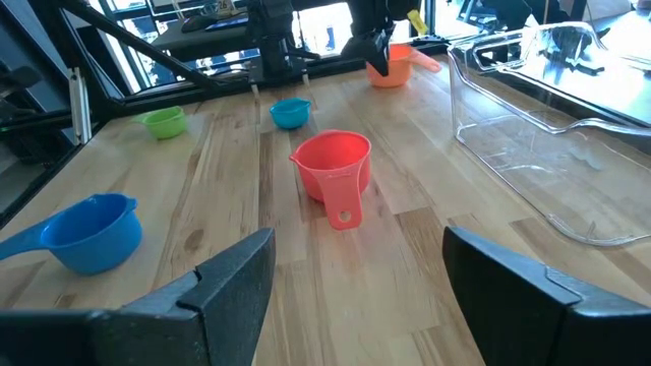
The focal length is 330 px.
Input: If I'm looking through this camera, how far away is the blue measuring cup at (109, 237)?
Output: 293 millimetres
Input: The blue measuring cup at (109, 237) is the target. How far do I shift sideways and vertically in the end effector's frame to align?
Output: Left: 210 millimetres / down: 92 millimetres
